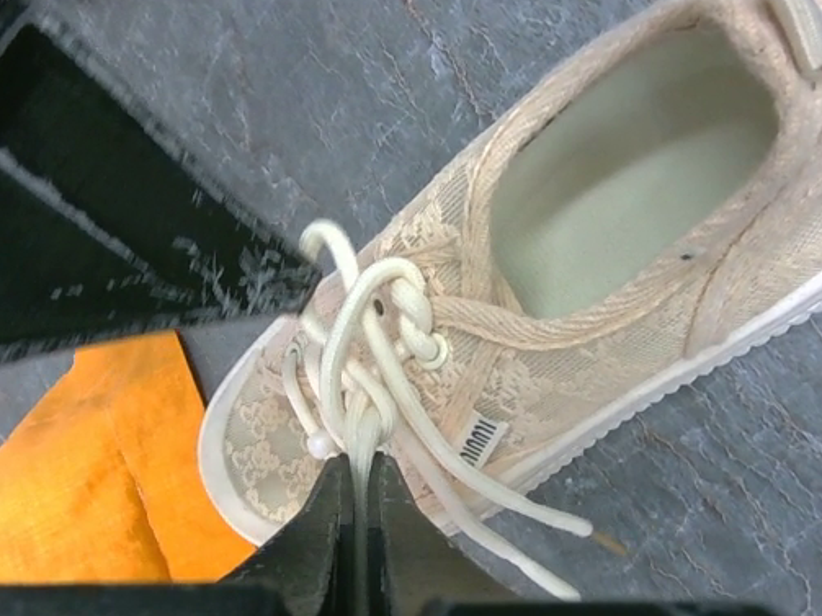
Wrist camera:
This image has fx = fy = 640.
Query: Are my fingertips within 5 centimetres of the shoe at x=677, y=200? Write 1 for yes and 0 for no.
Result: 0
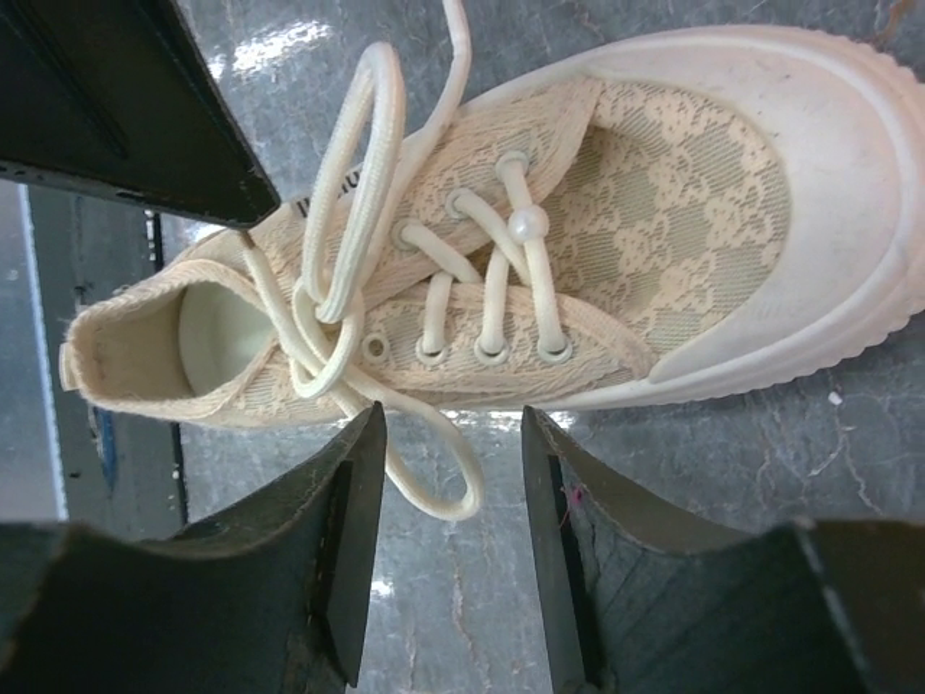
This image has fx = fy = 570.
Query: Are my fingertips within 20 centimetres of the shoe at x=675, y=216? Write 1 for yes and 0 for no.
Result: 1
